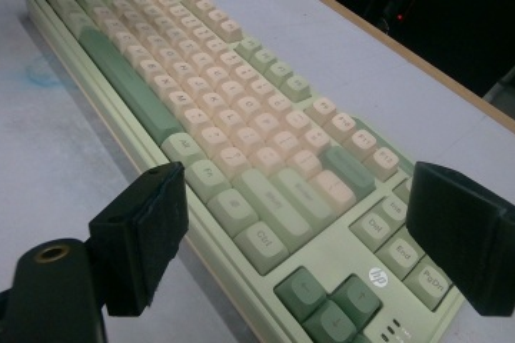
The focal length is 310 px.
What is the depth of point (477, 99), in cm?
44.3
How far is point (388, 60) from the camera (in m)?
0.406
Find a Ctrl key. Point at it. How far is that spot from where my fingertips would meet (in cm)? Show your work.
Where the fingertips would meet: pixel (297, 189), depth ≈ 11.2 cm
Ctrl key: pixel (263, 249), depth ≈ 14.5 cm
Forward = object depth − fingertip depth = 14.5 − 11.2 = 3.3 cm
Right of the fingertips ≈ -1.3 cm
Down from the fingertips ≈ 3.0 cm
Total distance = √(forward² + right² + down²) = √(3.3² + (-1.3)² + 3.0²) = 4.6 cm
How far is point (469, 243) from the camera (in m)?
0.075
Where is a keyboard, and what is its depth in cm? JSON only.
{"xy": [322, 269], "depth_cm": 15.3}
